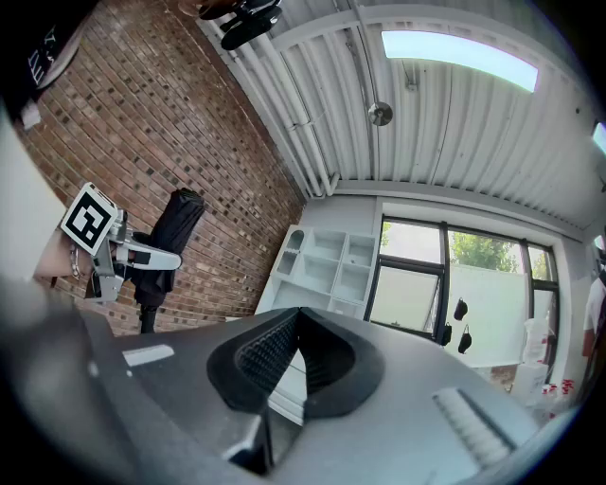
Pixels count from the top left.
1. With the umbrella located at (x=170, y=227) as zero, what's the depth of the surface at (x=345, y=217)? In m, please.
1.69m.
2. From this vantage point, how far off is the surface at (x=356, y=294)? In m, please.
1.31m.
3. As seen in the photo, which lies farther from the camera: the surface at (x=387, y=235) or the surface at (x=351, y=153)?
The surface at (x=387, y=235).
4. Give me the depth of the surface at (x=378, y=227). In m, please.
1.61m.
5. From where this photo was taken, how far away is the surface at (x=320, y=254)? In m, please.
1.62m.
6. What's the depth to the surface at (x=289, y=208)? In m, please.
1.84m.
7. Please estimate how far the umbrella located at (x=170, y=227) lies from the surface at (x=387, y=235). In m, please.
2.23m.
